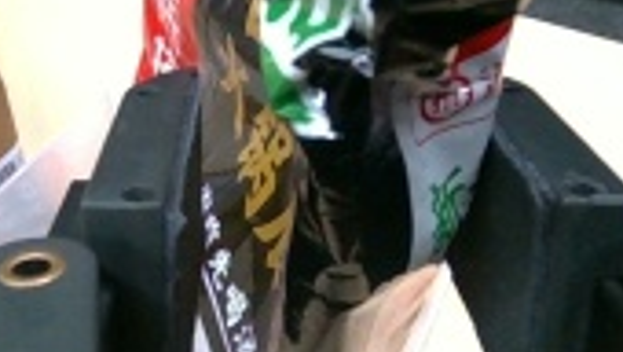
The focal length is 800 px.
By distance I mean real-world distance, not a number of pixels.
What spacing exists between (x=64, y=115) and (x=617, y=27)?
4.865 ft

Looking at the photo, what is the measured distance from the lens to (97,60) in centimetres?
35.3

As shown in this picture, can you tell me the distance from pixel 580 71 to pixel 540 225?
32.3 centimetres

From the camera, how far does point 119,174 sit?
0.077 m

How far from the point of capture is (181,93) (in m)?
0.093

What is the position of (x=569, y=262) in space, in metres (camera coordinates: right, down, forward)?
(0.024, 0.008, 0.077)

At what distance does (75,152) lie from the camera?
0.232 meters

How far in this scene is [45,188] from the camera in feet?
0.739

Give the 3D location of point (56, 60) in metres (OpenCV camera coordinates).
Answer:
(-0.116, -0.052, 0.351)

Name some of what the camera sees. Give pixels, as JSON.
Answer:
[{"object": "snack bag", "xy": [342, 5]}]

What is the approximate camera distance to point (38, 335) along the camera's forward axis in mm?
60

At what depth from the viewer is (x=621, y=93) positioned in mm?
367

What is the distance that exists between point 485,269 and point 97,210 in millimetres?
42

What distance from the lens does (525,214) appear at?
0.078m
